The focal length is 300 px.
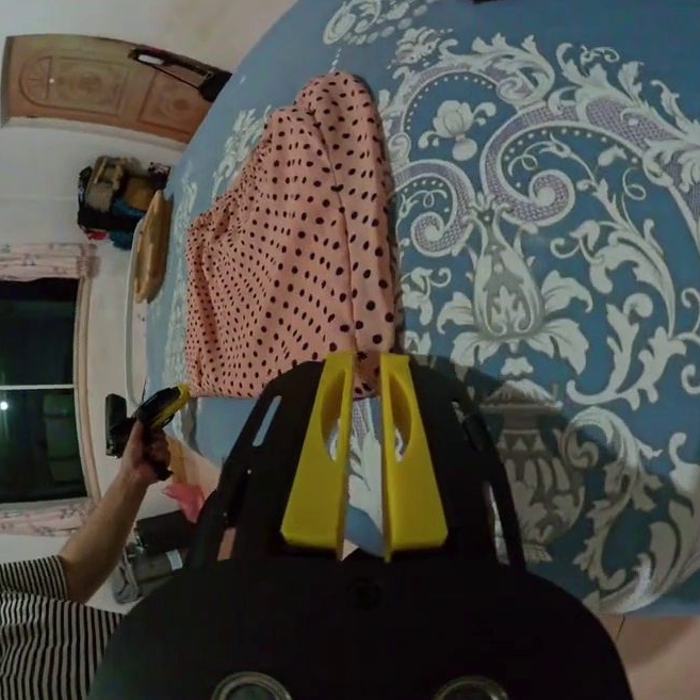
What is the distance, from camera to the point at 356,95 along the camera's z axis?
263 mm

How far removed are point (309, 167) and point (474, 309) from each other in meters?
0.236

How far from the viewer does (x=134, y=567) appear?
2.213 m

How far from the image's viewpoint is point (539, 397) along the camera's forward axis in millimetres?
160

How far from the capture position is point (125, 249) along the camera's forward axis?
9.792ft

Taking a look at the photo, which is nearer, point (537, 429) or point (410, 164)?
point (537, 429)

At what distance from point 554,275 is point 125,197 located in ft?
12.543

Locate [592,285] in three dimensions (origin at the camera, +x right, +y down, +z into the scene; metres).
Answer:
(0.141, -0.040, 0.137)

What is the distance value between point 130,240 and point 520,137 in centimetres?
401.6

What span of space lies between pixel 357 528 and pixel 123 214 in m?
3.803

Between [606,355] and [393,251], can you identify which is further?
[393,251]

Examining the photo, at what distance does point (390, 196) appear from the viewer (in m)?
0.251

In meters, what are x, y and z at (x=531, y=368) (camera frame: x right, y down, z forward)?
(0.112, 0.010, 0.165)

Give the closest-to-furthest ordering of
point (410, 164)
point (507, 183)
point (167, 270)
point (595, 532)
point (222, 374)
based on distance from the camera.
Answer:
1. point (595, 532)
2. point (507, 183)
3. point (410, 164)
4. point (222, 374)
5. point (167, 270)

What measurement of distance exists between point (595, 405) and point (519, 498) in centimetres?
7.7

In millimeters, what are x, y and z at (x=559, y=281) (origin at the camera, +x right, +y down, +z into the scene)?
(127, -43, 152)

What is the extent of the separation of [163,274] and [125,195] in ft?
8.662

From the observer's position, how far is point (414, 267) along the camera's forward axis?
232 mm

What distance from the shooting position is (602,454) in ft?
0.417

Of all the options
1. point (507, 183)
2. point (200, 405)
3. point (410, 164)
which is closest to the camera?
point (507, 183)

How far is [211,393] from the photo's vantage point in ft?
1.680

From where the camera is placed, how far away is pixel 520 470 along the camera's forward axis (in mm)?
164
